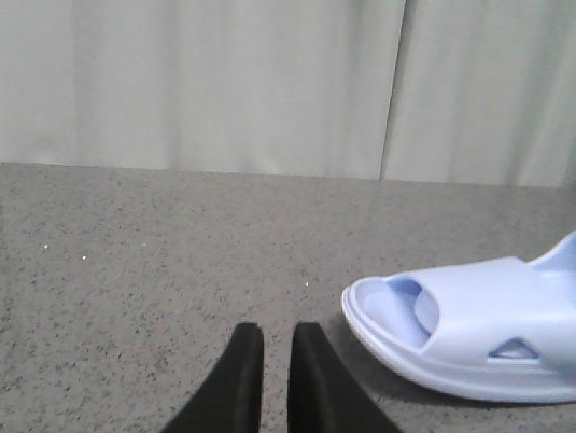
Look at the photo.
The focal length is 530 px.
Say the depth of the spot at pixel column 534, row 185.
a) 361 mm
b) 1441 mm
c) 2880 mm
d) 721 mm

d) 721 mm

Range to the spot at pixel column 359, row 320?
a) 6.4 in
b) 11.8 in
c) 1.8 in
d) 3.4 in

b) 11.8 in

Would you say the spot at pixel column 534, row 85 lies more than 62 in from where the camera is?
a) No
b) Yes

a) No

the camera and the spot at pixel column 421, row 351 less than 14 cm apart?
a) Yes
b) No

b) No

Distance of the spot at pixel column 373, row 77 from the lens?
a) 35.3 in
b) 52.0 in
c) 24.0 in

c) 24.0 in

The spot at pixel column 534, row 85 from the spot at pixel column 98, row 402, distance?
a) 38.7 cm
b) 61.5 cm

b) 61.5 cm

